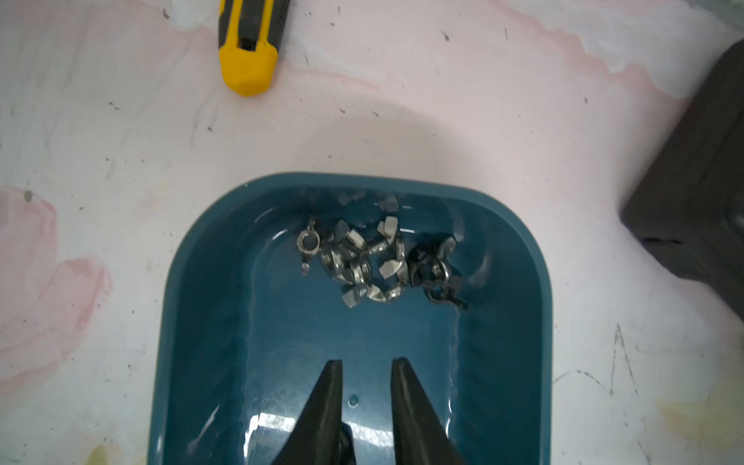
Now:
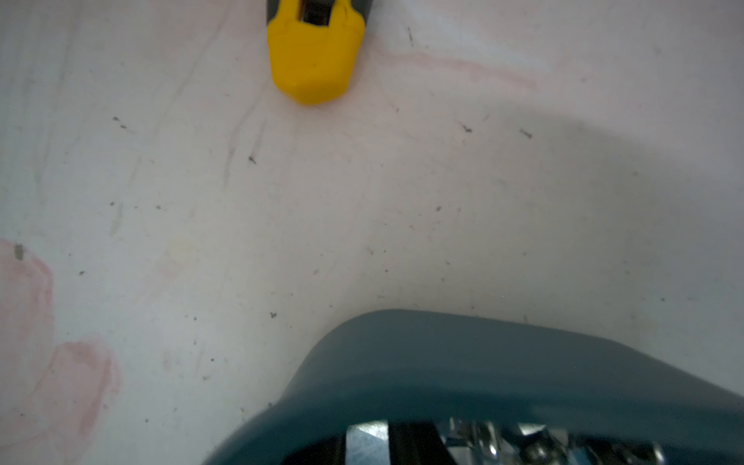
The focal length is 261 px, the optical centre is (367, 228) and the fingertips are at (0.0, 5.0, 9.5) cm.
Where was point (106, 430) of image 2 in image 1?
[99, 323]
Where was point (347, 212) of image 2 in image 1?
[273, 160]
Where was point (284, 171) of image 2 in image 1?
[232, 135]
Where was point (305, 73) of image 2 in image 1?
[242, 75]
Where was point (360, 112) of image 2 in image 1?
[279, 100]
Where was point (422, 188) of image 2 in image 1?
[319, 144]
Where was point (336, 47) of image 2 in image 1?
[260, 62]
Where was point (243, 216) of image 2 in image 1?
[204, 164]
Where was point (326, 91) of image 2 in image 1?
[256, 87]
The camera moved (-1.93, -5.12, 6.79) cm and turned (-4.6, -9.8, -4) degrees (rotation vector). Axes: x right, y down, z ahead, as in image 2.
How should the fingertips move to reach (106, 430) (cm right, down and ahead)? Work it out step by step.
Match in image 1: (99, 323)
Lens distortion: small
Corrected for the turn = (99, 323) rotated by (4.6, 9.8, 4) degrees = (178, 274)
Disparity in y = 274 - 430 = -156 px
Pixels from centre = 274 - 228 = 46 px
Depth = (focal length · move down - pixels from centre · move ahead) / disparity = (261 · (-5.12) - 46 · 6.79) / (-156) = (-1336.32 - 312.34) / (-156) = -1648.66 / (-156) = 10.6 cm
Right of the camera ≈ -10.7 cm
Down from the camera ≈ 7.7 cm
From the fingertips = (right, down, depth) - fingertips = (-10.7, 7.7, 10.6) - (0.0, 5.0, 9.5) = (-10.7, 2.7, 1.1) cm
Between the fingers? no
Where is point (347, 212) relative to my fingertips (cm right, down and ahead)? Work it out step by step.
Match in image 1: (273, 160)
Lens distortion: small
Corrected for the turn = (273, 160) rotated by (4.6, 9.8, 4) degrees = (325, 136)
Disparity in y = 136 - 212 = -76 px
Pixels from centre = 136 - 228 = -92 px
Depth = (focal length · move down - pixels from centre · move ahead) / disparity = (261 · (-5.12) - (-92) · 6.79) / (-76) = (-1336.32 - (-624.68)) / (-76) = -711.64 / (-76) = 9.4 cm
Right of the camera = (x - centre x) · depth / focal length = (347 - 367) · 9.4 / 261 = -0.7 cm
Down from the camera = (y - centre y) · depth / focal length = (212 - 228) · 9.4 / 261 = -0.6 cm
From the fingertips = (right, down, depth) - fingertips = (-0.7, -0.6, 9.4) - (0.0, 5.0, 9.5) = (-0.7, -5.6, -0.1) cm
Between the fingers? no
